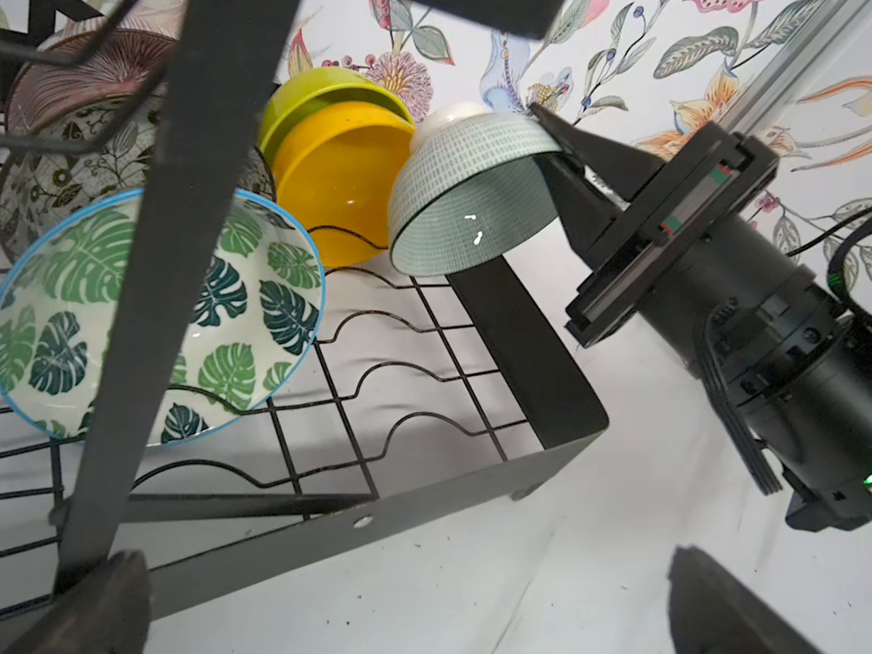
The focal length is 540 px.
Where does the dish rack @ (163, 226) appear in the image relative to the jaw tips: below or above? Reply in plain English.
The dish rack @ (163, 226) appears above the jaw tips in the image.
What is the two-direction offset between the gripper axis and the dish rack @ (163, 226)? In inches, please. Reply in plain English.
To line the gripper up with the dish rack @ (163, 226) in its own frame, it should move 1.3 inches left and 2.3 inches up.
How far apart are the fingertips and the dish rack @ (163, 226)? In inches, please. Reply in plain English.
The straight-line distance between the gripper tips and the dish rack @ (163, 226) is 2.7 inches.
